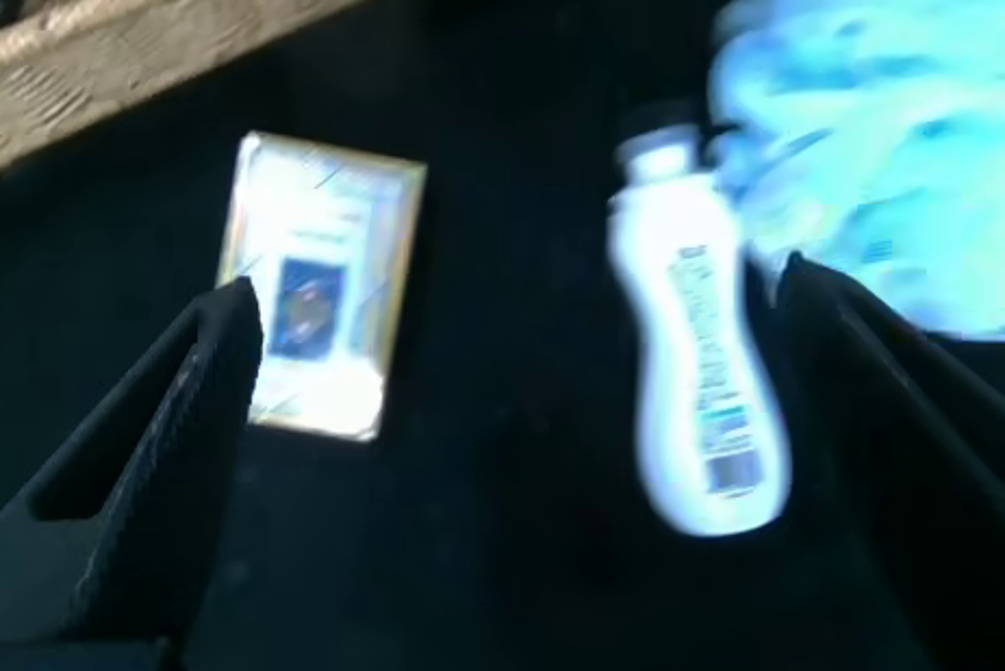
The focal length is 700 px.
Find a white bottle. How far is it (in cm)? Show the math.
Pixel: (715, 437)
Edges: (642, 135), (731, 533)
Apparent size = √((731 − 642)² + (533 − 135)²) = 408 px
True size ≈ 13.7 cm
Depth = focal length × true size ÷ apparent size = 700 × 13.7 ÷ 408 = 23.5 cm
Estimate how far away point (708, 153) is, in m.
0.23
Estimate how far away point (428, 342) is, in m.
0.26
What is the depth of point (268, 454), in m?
0.26
